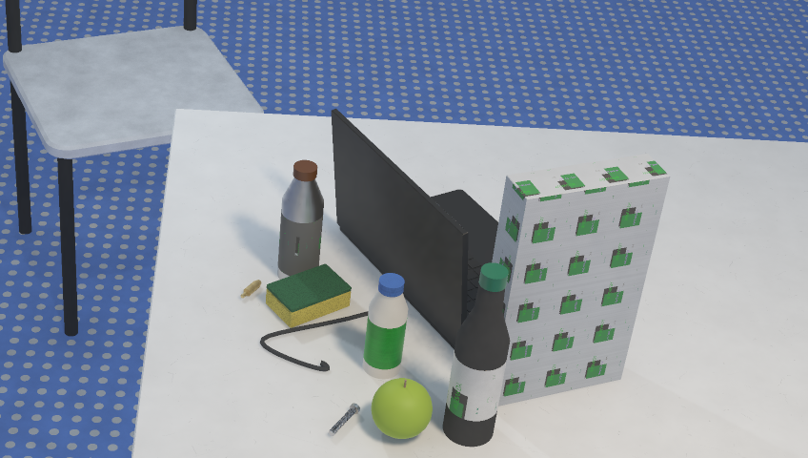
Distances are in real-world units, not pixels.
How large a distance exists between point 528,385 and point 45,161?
208.0 centimetres

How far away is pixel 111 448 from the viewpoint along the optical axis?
9.038ft

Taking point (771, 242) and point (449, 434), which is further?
point (771, 242)

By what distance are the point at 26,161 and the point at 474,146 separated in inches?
52.16

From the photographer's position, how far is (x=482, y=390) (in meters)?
1.64

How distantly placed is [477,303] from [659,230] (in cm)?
58.2

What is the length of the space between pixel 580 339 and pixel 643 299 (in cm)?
24.6

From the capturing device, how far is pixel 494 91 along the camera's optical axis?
13.252 feet

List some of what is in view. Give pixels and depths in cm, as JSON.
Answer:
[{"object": "bottle", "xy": [478, 364], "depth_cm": 161.5}]

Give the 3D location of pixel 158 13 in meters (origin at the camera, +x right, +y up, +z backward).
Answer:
(-0.708, 0.620, -4.214)

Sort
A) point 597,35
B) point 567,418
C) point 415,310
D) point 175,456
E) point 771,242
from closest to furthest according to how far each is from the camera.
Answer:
1. point 175,456
2. point 567,418
3. point 415,310
4. point 771,242
5. point 597,35

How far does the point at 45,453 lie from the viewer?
107.38 inches

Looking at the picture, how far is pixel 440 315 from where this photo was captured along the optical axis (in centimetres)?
182.4

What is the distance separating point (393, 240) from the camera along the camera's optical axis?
1.87m

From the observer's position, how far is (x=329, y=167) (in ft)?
7.03

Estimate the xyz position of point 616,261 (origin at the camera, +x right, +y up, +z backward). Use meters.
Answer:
(0.246, -0.038, -1.686)

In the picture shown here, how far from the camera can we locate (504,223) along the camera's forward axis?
5.351ft

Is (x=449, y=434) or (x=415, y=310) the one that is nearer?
(x=449, y=434)
